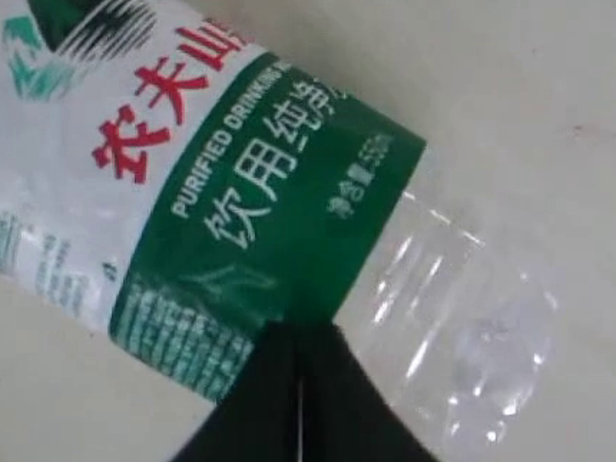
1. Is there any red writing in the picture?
Yes, there is
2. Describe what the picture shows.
A clear plastic drinking water bottle with a white and green label lies on a pale surface, with a dark gripper at the bottom of the view.
3. What direction, left or right, puts the gripper in line with the white-and-green label at (x=143, y=158)? Tell me briefly.
Left, no doubt.
4. Robot, how far up or down in your own frame do you need to shift to line up with the white-and-green label at (x=143, y=158)? Give it in centimeters. Tell me briefly.
3.4cm up relative to the gripper axis.
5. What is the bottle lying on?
A pale, plain surface
